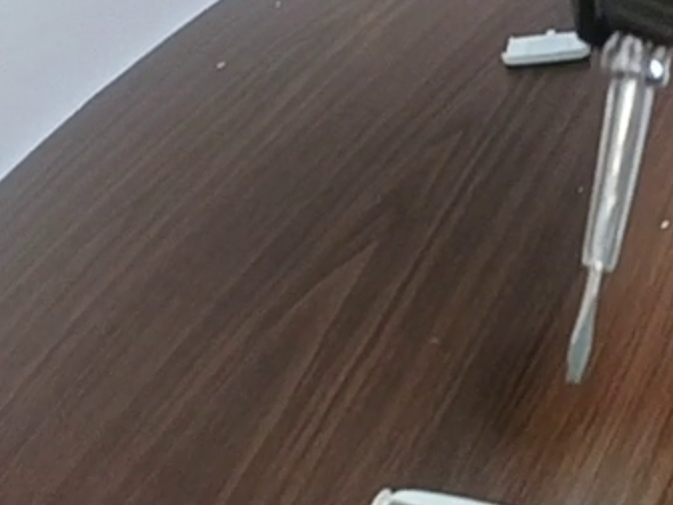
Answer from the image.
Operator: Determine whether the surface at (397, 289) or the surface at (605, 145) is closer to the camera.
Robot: the surface at (605, 145)
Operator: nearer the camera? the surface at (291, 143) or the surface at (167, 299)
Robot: the surface at (167, 299)
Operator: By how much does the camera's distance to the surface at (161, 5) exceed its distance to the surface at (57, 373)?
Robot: around 379mm
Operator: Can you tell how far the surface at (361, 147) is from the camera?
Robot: around 354mm
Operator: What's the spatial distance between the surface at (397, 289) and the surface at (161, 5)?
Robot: around 560mm
